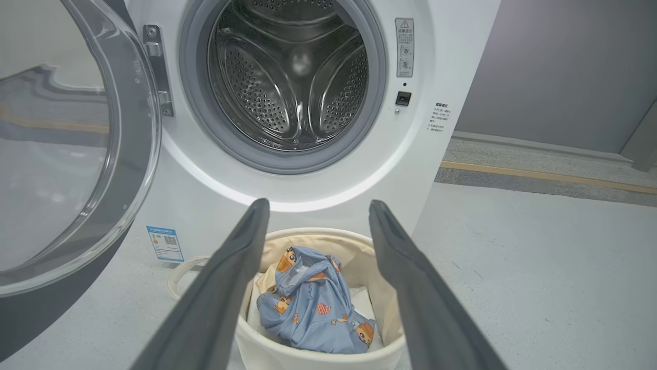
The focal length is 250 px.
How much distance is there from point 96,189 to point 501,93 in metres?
1.670

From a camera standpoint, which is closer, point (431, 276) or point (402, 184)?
point (431, 276)

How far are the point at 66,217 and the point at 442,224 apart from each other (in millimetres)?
1003

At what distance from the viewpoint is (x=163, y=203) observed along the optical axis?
1.735ft

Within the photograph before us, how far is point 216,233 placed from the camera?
573 mm

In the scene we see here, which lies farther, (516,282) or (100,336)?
(516,282)

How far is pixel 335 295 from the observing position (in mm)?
399

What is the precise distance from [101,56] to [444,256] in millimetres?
917

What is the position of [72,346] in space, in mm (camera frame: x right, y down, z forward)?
(-514, 338, 470)

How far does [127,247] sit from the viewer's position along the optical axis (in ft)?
2.304

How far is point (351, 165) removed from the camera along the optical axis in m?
0.493

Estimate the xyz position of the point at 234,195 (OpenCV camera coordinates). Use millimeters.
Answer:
(-194, 36, 523)

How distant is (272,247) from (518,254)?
0.850 m

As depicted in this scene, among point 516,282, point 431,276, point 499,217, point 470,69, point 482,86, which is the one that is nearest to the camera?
point 431,276

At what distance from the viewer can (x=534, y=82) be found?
1.299 metres

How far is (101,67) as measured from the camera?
0.281 meters

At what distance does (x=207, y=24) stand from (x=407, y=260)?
17.16 inches

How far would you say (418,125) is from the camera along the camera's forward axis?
431mm

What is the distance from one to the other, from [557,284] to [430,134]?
0.741 metres

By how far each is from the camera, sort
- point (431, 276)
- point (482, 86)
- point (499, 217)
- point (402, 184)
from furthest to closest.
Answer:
point (482, 86), point (499, 217), point (402, 184), point (431, 276)

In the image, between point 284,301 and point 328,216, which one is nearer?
point 284,301

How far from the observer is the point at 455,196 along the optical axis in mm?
1142

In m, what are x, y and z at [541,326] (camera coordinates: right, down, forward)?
(0.554, 0.384, 0.628)
